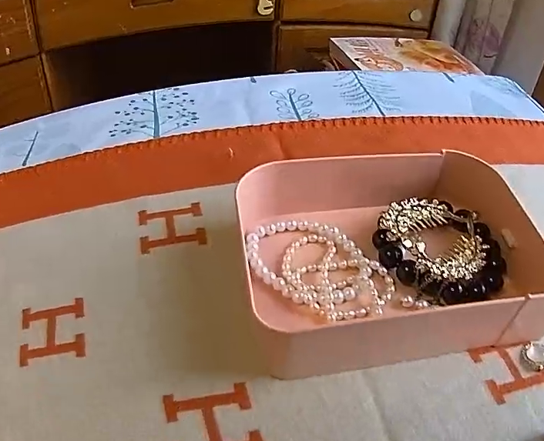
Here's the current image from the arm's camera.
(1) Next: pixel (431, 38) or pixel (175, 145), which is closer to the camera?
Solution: Pixel (175, 145).
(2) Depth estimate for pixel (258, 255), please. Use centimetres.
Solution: 30.2cm.
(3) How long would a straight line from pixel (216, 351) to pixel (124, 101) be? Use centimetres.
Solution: 32.2cm.
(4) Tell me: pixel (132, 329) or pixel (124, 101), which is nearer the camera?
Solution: Pixel (132, 329).
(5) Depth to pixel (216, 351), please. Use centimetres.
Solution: 25.5cm.
